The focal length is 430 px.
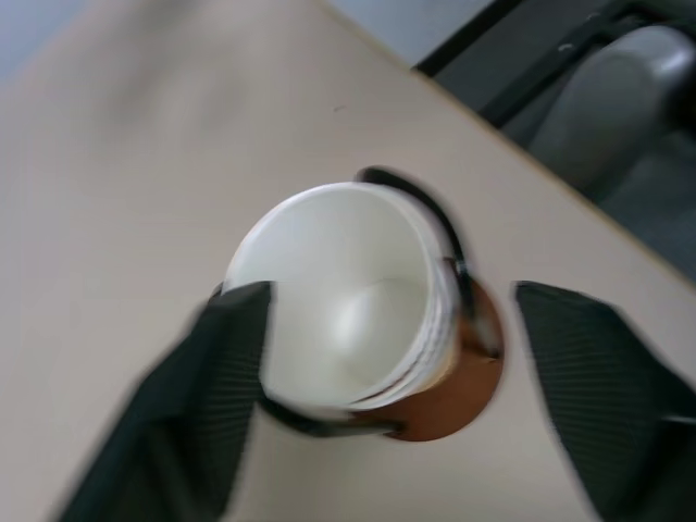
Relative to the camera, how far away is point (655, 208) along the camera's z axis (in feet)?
2.960

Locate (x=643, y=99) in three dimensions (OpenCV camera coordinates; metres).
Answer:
(0.247, -0.137, 0.354)

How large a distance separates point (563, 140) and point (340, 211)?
0.365 meters

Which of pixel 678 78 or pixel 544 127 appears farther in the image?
pixel 544 127

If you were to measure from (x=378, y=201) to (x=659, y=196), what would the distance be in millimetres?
997

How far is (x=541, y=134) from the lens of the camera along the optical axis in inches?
18.52

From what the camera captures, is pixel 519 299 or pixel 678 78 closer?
pixel 519 299

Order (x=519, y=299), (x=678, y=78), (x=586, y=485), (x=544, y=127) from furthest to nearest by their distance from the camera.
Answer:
1. (x=544, y=127)
2. (x=678, y=78)
3. (x=519, y=299)
4. (x=586, y=485)

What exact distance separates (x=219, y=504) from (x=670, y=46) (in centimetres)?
45.0

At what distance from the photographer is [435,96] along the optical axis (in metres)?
0.304

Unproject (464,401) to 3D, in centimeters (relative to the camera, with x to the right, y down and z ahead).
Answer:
(6.0, 7.2, 22.0)

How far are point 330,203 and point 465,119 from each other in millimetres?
170

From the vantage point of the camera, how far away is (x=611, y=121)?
38.2cm

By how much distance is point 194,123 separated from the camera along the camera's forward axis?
0.381 metres

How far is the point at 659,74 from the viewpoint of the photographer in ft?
1.123

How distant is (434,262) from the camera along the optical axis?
147 mm

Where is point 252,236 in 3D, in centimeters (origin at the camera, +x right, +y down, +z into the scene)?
(-3.5, -1.0, 15.9)

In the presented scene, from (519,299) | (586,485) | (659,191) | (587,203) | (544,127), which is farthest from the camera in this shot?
(659,191)

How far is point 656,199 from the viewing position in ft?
2.964

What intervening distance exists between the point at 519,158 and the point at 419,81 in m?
0.098

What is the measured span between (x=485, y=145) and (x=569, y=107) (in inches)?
8.03

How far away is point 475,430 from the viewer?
8.48 inches
